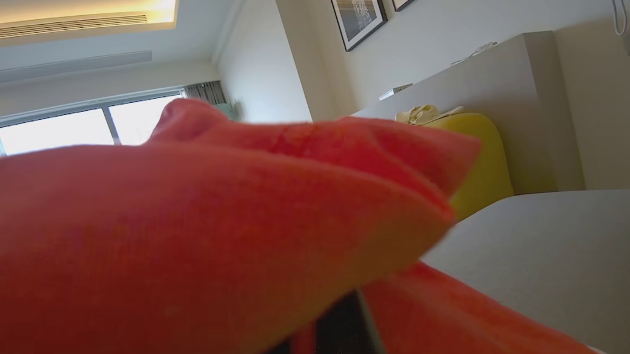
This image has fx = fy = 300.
**closer one? the surface at (615, 246) / the surface at (598, 285)**
The surface at (598, 285)

**Give me the direct distance from the surface at (598, 285) to the surface at (615, 246). (in meters)**
Approximately 0.14 meters

**Estimate how far from the lens the surface at (264, 63) is. (in meters)**
Approximately 2.77 meters

**What distance is there between the surface at (29, 32) and the surface at (366, 69), in meters?**
Approximately 2.71 meters

**How long would a straight line from the surface at (561, 291) to the surface at (116, 132) be, in meters?**
Approximately 4.01 meters

